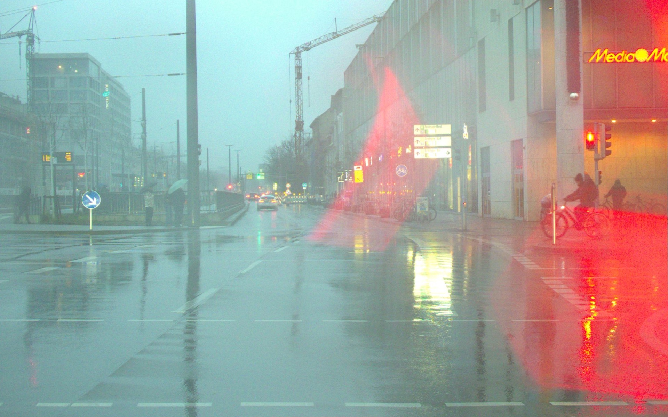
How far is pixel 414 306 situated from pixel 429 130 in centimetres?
834

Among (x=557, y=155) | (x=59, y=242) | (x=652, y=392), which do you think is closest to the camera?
(x=652, y=392)

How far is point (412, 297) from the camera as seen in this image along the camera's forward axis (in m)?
56.7

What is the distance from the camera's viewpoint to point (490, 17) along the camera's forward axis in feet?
200

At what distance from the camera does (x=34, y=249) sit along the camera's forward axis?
38.9 m

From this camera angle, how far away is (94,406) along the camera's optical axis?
7.97 meters

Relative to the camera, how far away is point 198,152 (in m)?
45.6

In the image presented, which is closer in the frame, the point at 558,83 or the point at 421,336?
the point at 558,83

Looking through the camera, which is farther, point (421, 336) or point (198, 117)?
point (421, 336)

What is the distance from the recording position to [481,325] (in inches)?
2227

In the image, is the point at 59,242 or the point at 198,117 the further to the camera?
the point at 198,117

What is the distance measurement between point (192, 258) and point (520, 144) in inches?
693

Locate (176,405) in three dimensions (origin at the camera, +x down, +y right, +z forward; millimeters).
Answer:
(1329, -1028, 7918)

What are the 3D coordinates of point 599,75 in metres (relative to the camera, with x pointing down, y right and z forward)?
(-5.21, 10.87, 48.39)

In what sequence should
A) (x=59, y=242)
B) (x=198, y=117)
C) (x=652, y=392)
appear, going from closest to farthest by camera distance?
(x=652, y=392), (x=59, y=242), (x=198, y=117)

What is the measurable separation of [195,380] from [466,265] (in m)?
48.3

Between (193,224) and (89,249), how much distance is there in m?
8.51

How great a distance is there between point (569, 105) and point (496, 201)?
1178 cm

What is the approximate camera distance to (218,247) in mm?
52686

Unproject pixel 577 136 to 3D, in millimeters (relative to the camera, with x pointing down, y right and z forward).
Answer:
(-2556, 9262, 45023)

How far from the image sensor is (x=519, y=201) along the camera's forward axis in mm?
54730

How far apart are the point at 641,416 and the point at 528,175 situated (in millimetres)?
49117

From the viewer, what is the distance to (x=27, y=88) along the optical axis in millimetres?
38782
